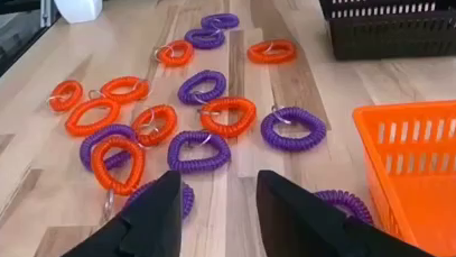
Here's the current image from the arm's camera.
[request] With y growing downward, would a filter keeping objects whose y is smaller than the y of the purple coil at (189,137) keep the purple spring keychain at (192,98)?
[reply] yes
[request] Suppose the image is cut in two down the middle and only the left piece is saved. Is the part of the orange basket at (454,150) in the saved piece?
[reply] no
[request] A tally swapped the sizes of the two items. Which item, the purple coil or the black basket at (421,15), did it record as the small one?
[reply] the black basket
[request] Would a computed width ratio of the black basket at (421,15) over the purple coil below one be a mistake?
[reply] yes
